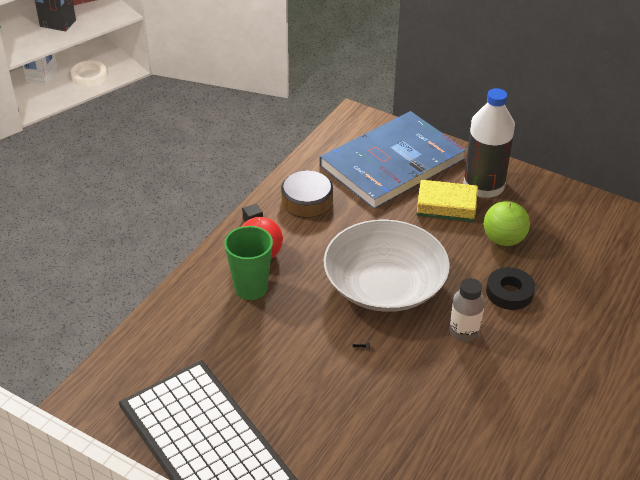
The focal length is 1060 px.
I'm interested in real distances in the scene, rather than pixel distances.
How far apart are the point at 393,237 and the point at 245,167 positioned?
135.8cm

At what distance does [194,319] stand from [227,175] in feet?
4.62

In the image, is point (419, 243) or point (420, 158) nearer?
point (419, 243)

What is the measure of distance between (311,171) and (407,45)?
0.48 metres

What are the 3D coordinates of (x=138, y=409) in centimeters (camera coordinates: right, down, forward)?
(-24.2, 22.6, 141.2)

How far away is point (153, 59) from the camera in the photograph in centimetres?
323.2

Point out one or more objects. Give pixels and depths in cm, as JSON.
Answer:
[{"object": "bottle", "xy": [490, 146], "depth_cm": 168.2}, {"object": "sponge", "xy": [447, 200], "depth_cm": 170.7}]

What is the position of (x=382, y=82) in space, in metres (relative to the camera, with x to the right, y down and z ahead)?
(0.192, -0.485, 3.255)

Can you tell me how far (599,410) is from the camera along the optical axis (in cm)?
143.7

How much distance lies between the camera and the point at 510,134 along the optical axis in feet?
5.51

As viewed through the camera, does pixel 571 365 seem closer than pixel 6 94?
Yes

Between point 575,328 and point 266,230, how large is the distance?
0.48 metres

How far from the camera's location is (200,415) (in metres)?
1.41

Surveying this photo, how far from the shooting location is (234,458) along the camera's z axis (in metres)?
1.36

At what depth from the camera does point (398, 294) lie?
158.7 cm

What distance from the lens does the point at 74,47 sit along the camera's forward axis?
3371mm

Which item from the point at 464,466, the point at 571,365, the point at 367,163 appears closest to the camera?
the point at 464,466

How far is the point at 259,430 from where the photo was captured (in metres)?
1.41
